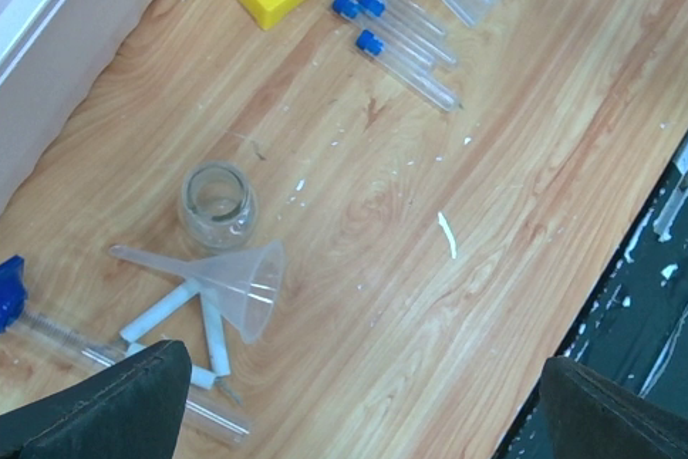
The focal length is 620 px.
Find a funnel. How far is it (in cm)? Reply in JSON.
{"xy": [239, 277], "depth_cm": 36.9}
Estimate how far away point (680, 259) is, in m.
0.46
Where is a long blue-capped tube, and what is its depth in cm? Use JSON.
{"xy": [368, 43], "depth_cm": 42.7}
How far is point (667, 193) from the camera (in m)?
0.47
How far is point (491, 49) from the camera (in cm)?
45.4
